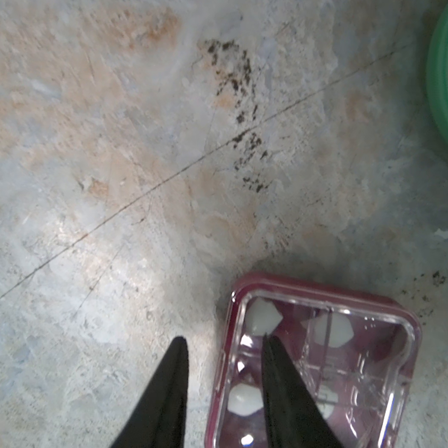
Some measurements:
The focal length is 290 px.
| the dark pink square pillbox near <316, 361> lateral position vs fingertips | 37 millimeters to the right |
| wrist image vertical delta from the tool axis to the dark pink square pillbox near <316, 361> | 14 millimeters down |
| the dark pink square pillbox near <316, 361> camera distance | 108 millimeters |
